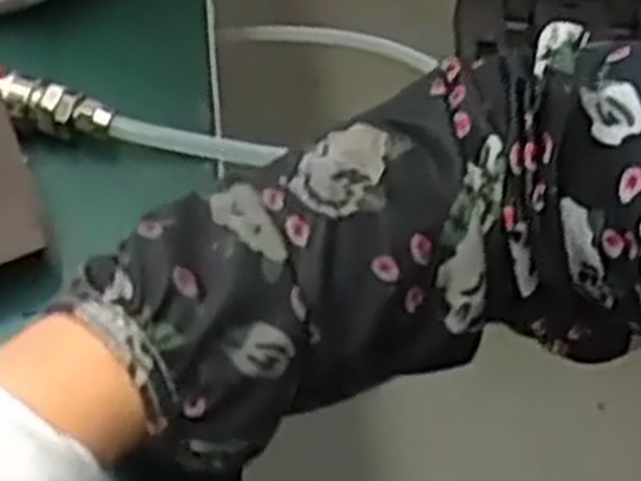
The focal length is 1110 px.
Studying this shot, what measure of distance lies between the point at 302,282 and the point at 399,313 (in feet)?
0.108

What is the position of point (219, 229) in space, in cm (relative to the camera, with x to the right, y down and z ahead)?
(-2.8, -0.3, 31.0)

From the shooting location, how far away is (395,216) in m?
0.320

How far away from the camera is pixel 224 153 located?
456 millimetres

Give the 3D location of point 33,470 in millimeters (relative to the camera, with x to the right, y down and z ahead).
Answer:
(-69, 55, 264)

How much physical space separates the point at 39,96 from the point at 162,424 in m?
0.205

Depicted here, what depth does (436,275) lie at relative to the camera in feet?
1.069

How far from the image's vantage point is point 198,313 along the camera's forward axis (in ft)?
0.964

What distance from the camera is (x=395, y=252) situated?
32.0 cm

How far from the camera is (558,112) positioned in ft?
1.055

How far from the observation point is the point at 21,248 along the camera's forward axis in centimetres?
39.6

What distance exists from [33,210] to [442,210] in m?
0.159

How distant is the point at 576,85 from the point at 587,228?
0.040 meters

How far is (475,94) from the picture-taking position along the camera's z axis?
33.3cm

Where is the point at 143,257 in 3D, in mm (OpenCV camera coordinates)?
(-48, 5, 301)

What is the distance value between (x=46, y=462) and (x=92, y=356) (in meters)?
0.031

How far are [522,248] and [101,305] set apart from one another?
0.408 feet

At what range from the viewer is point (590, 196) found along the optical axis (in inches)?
12.43
